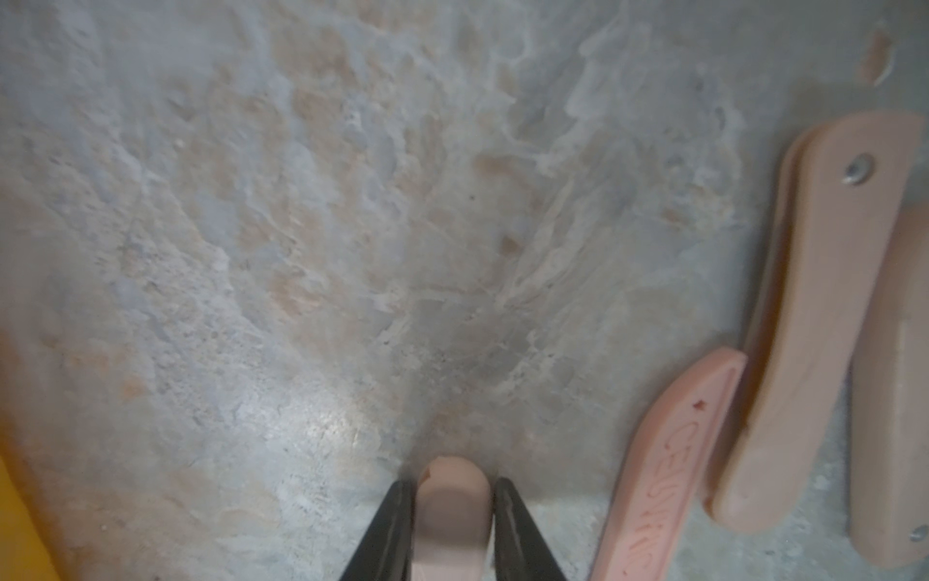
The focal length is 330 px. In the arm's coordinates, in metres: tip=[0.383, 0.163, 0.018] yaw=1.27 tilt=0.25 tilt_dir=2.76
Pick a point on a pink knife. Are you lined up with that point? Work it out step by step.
Pink knife: at (451, 524)
Going straight down, the gripper lands at: (454, 490)
Offset right in the image ≈ -0.001 m
Offset up in the image ≈ -0.003 m
Image right, in the arm's axes = (cos(yaw), sin(yaw)) = (cos(1.27), sin(1.27)) = (0.296, 0.955)
Image up, in the arm's axes = (-sin(yaw), cos(yaw)) = (-0.955, 0.296)
Move = offset right × image right + offset up × image up = -0.001 × (0.296, 0.955) + (-0.003) × (-0.955, 0.296) = (0.003, -0.002) m
Goal = tip + move = (0.383, 0.163) + (0.003, -0.002) = (0.386, 0.161) m
Distance to move = √(0.003² + (-0.002)²) = 0.004 m
Lined up (within 0.02 m)? 0.004 < 0.02, so yes
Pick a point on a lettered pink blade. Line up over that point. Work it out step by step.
Lettered pink blade: at (664, 478)
Going straight down, the gripper lands at: (454, 490)
Offset right in the image ≈ 0.060 m
Offset up in the image ≈ 0.005 m
Image right, in the arm's axes = (cos(yaw), sin(yaw)) = (cos(1.27), sin(1.27)) = (0.296, 0.955)
Image up, in the arm's axes = (-sin(yaw), cos(yaw)) = (-0.955, 0.296)
Move = offset right × image right + offset up × image up = 0.060 × (0.296, 0.955) + 0.005 × (-0.955, 0.296) = (0.013, 0.059) m
Goal = tip + move = (0.383, 0.163) + (0.013, 0.059) = (0.396, 0.222) m
Distance to move = √(0.013² + 0.059²) = 0.060 m
Lined up to begin with (within 0.02 m)? 0.060 ≥ 0.02, so no
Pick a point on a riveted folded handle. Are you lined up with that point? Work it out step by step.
Riveted folded handle: at (823, 311)
Going straight down, the gripper lands at: (454, 490)
Offset right in the image ≈ 0.085 m
Offset up in the image ≈ 0.053 m
Image right, in the arm's axes = (cos(yaw), sin(yaw)) = (cos(1.27), sin(1.27)) = (0.296, 0.955)
Image up, in the arm's axes = (-sin(yaw), cos(yaw)) = (-0.955, 0.296)
Move = offset right × image right + offset up × image up = 0.085 × (0.296, 0.955) + 0.053 × (-0.955, 0.296) = (-0.025, 0.097) m
Goal = tip + move = (0.383, 0.163) + (-0.025, 0.097) = (0.358, 0.260) m
Distance to move = √((-0.025)² + 0.097²) = 0.100 m
Lined up (within 0.02 m)? 0.100 ≥ 0.02, so no
